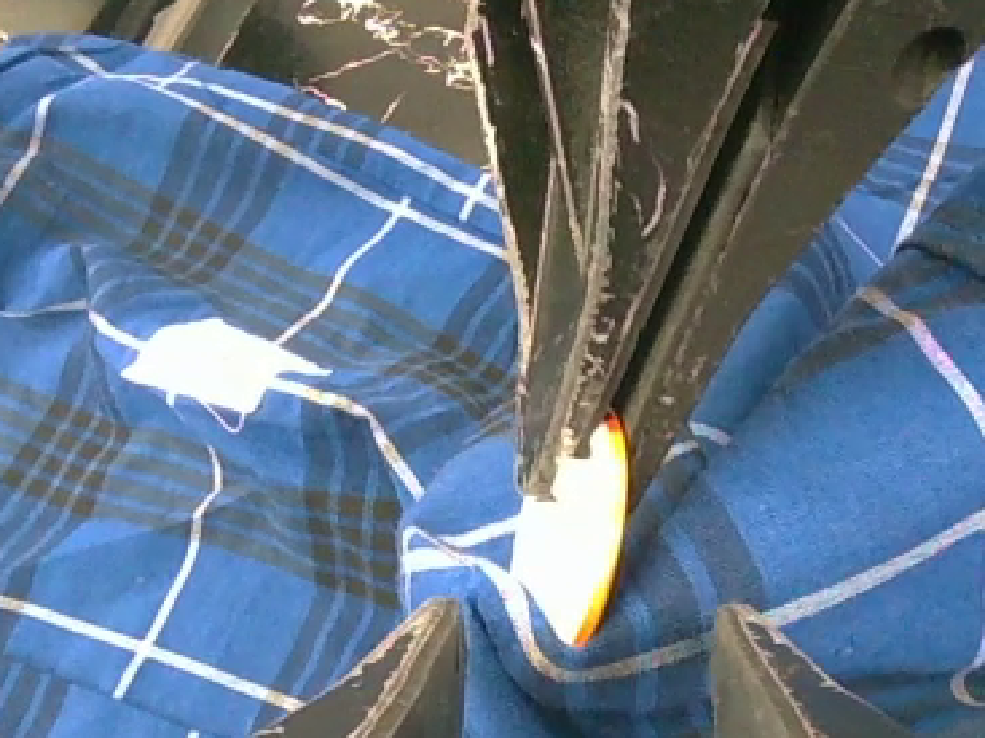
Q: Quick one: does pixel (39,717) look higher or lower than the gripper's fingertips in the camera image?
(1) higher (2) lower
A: 2
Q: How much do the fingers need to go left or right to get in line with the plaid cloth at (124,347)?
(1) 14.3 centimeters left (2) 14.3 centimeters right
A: 1
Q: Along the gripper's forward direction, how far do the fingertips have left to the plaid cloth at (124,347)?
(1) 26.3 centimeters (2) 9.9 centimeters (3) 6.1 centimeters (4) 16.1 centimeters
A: 4
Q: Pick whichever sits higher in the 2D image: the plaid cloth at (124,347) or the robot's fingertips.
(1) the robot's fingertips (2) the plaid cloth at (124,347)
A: 2
